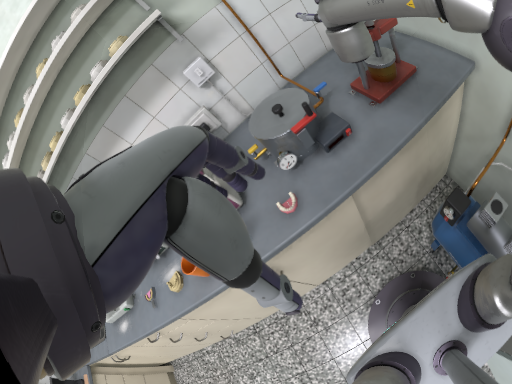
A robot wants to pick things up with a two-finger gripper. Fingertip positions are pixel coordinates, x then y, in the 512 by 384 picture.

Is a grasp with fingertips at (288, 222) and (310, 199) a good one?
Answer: No

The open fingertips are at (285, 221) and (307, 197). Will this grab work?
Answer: No

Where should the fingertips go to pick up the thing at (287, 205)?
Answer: [[281, 217], [300, 192]]

